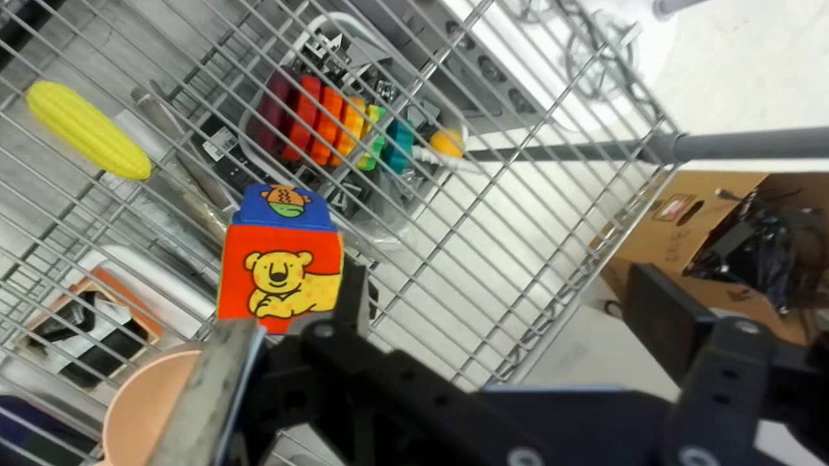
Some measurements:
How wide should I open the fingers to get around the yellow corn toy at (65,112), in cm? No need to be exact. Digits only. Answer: 3
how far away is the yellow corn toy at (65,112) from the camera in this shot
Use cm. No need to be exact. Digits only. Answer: 33
